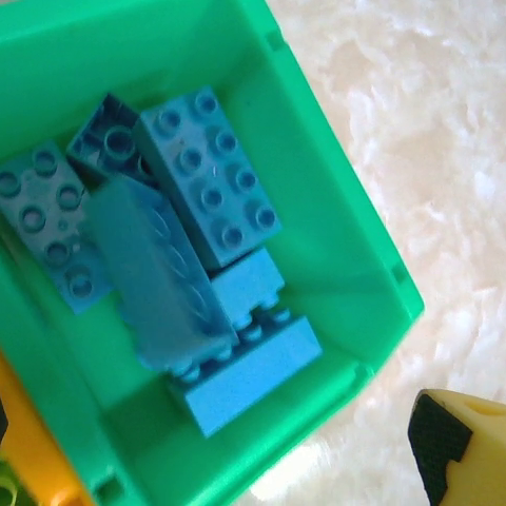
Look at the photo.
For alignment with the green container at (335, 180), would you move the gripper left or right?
Right.
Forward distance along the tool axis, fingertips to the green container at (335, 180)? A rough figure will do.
3 in.
